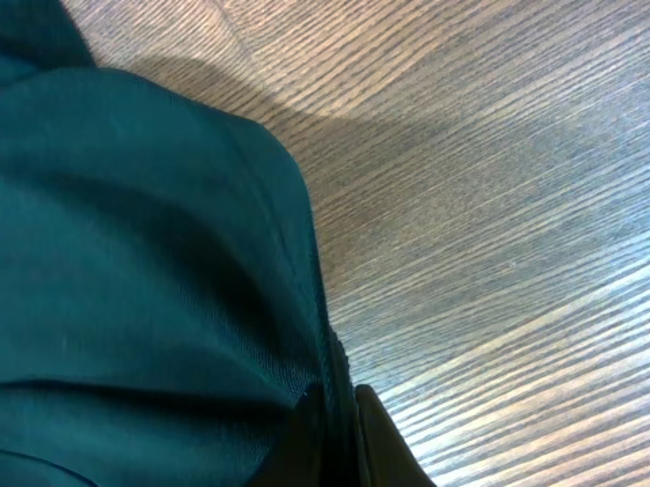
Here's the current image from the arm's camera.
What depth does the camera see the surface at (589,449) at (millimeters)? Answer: around 190 millimeters
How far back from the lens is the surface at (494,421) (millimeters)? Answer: around 198 millimeters
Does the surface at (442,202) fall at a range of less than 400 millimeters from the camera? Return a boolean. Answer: true
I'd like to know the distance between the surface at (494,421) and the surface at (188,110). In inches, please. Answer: around 8 inches
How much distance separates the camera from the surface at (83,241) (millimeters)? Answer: around 229 millimeters
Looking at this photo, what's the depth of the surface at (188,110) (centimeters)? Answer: around 21 centimeters
